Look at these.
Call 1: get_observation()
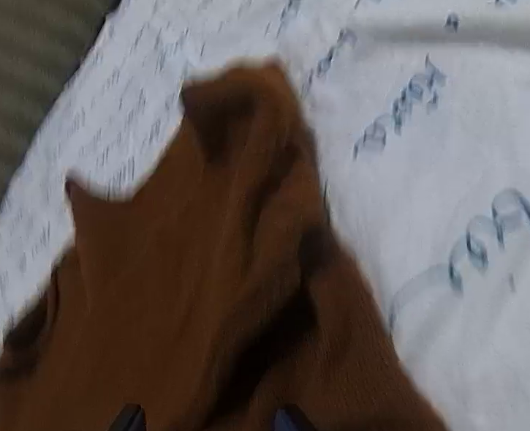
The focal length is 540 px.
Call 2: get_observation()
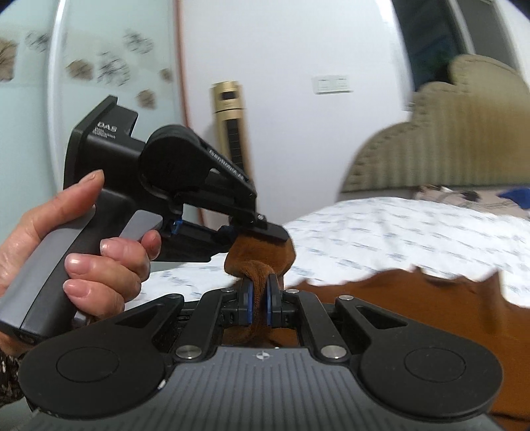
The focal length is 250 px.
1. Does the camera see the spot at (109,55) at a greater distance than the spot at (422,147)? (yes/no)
No
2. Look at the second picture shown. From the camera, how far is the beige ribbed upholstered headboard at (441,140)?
Roughly 100.1cm
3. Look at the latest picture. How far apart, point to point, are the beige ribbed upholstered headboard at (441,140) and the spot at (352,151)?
Roughly 50.2cm
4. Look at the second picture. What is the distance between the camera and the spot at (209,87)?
Roughly 114.2cm
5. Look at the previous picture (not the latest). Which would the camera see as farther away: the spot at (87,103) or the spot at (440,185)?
The spot at (87,103)
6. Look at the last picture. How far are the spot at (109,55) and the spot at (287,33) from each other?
Roughly 85.4cm
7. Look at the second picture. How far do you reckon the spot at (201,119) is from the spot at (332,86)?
Roughly 67.8cm
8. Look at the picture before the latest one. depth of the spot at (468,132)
Roughly 13.9cm
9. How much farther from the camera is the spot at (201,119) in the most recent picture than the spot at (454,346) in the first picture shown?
108.2cm
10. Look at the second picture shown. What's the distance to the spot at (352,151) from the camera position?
Roughly 113.2cm
